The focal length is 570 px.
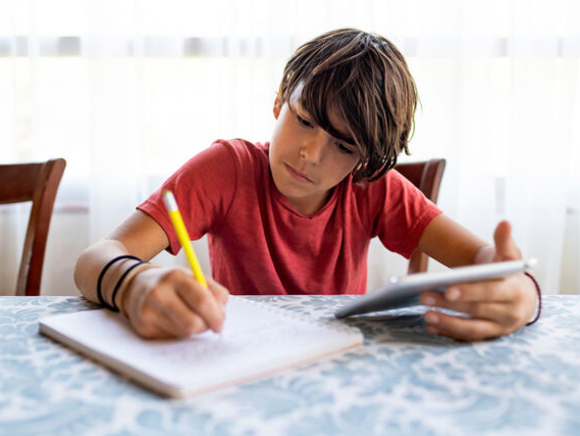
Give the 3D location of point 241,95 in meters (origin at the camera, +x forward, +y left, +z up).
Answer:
(1.68, 0.15, 0.36)

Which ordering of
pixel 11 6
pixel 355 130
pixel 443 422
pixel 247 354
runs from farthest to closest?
pixel 11 6
pixel 355 130
pixel 247 354
pixel 443 422

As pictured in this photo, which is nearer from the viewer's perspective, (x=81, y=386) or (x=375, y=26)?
(x=81, y=386)

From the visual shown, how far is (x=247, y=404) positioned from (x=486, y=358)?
236mm

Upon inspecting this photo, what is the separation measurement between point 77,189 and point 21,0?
55cm

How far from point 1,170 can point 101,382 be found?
0.72 metres

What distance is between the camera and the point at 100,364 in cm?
46

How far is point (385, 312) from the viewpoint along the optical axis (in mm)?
651

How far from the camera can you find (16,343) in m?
0.52

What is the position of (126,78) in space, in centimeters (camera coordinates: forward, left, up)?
(162, 47, 40)

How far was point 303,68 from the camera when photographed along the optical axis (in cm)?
90

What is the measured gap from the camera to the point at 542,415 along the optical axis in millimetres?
385

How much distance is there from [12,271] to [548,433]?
5.26 feet

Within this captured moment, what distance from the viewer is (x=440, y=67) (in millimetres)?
1732

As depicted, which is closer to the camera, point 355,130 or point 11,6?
point 355,130

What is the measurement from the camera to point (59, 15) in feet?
5.28

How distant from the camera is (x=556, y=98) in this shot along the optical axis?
1775 millimetres

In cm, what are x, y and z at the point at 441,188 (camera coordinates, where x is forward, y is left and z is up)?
(179, -48, 9)

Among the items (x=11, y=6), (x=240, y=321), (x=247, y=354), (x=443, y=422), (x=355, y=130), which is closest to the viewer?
(x=443, y=422)

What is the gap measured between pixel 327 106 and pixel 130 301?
43 cm

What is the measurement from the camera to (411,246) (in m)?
0.99

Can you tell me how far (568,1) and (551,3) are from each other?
7 cm

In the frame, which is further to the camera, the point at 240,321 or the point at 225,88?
the point at 225,88
